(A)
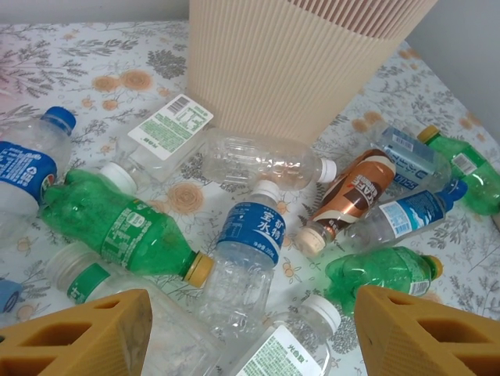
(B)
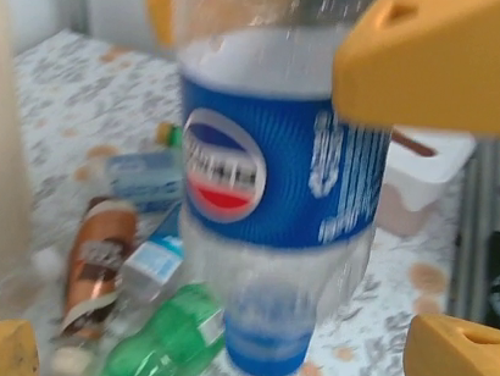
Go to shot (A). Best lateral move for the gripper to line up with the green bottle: left.
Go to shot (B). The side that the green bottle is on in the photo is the left.
